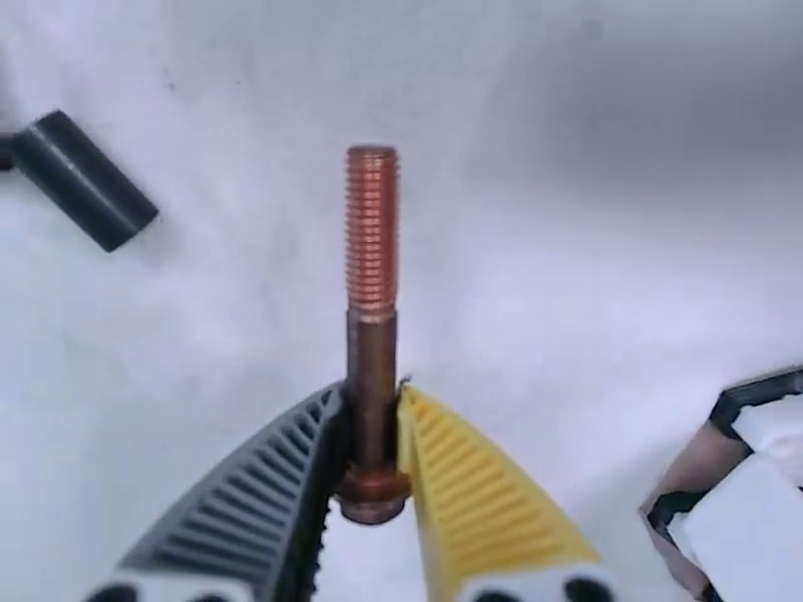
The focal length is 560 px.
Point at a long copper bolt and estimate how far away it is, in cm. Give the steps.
Location: (374, 492)
Edges: (374, 146), (374, 523)
Span in the image = 523 - 146 = 377 px
Real span ≈ 7.9 cm
Depth = focal length × real span / span in the image = 560 × 7.9 / 377 = 11.7 cm
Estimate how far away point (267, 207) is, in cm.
17.3
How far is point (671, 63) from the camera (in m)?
0.16
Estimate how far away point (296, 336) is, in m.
0.19
